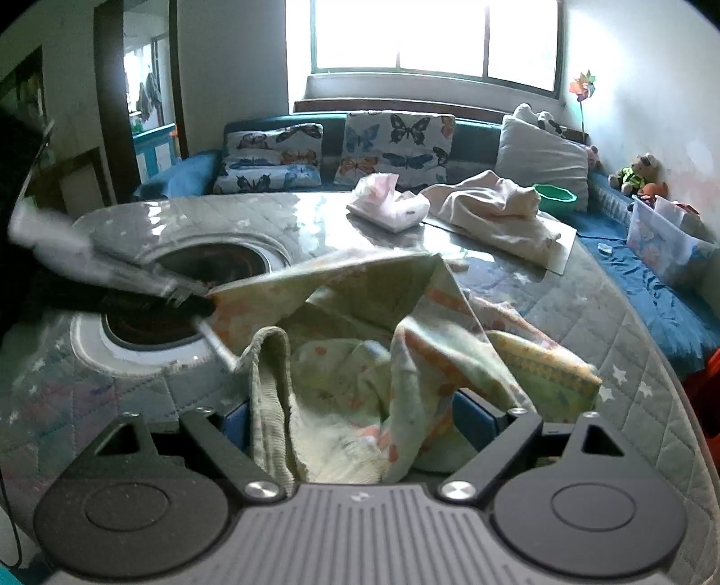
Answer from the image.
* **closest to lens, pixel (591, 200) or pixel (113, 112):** Pixel (591, 200).
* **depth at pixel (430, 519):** 5 centimetres.
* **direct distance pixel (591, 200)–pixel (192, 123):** 263 centimetres.
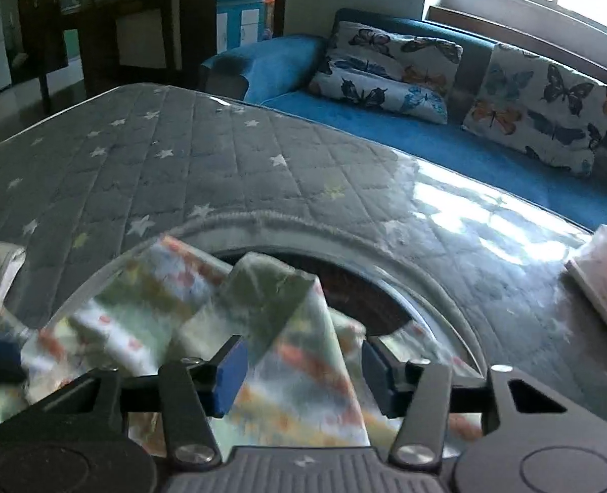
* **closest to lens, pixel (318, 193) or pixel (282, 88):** Pixel (318, 193).
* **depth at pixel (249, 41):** 320 centimetres.
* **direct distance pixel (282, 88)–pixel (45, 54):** 357 centimetres.
